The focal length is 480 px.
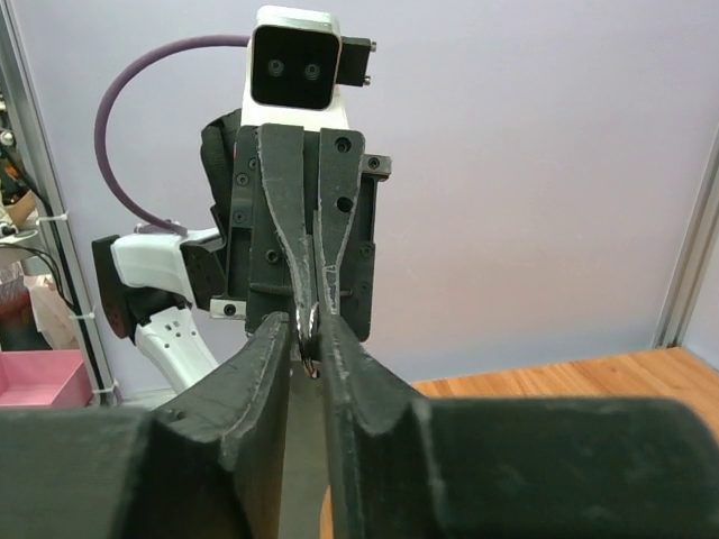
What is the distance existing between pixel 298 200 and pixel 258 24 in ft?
0.285

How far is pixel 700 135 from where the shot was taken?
0.807m

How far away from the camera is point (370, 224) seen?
0.249m

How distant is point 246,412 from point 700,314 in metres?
1.037

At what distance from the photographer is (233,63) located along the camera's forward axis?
60.8cm

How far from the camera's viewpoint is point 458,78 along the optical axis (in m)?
0.683

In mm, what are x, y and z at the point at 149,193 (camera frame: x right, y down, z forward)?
(-296, -107, 652)

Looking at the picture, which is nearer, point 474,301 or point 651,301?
point 474,301

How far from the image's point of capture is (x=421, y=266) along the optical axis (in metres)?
0.794

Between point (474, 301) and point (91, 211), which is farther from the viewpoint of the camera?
point (474, 301)

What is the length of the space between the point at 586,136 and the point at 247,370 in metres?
0.793

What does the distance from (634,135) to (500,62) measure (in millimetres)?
257

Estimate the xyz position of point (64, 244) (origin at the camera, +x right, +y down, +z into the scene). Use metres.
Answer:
(-0.412, -0.035, 0.631)

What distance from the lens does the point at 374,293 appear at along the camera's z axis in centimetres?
79.8

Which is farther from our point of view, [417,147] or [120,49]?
[417,147]

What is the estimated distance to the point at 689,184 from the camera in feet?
2.763

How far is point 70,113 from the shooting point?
1.920 ft
